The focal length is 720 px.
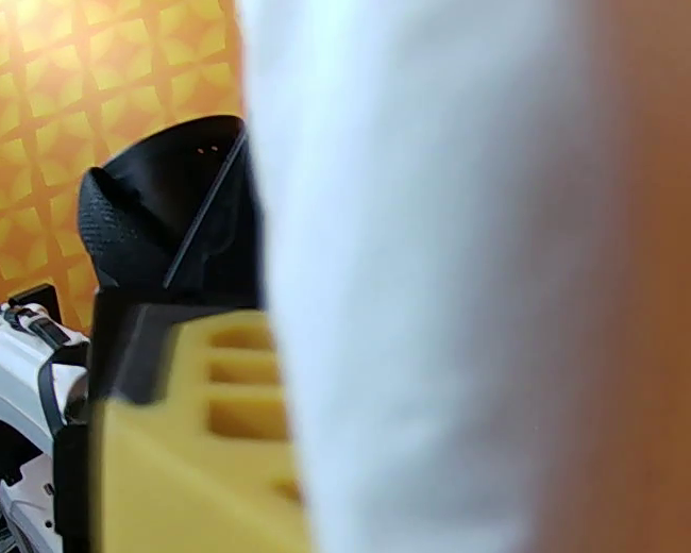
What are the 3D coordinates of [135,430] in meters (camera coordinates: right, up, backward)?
(-0.019, -0.013, -0.060)

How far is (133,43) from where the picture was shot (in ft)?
2.174

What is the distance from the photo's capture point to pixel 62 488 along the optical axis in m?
0.117

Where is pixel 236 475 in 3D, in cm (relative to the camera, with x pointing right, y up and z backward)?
(-0.9, -1.5, -5.5)

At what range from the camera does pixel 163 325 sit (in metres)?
0.090

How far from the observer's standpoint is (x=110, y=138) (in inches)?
26.57

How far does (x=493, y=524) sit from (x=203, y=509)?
0.026m

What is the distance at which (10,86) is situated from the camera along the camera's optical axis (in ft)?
2.167

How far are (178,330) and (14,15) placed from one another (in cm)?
71.9

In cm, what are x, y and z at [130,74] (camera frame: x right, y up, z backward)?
(-21.8, 20.9, -66.7)

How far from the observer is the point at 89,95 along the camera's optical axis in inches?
26.28

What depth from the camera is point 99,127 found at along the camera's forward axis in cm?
67.3

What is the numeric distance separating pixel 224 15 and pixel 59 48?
0.573 feet

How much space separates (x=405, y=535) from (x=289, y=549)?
15 millimetres

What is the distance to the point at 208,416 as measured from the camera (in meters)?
0.066

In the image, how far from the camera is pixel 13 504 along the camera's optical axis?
419 millimetres
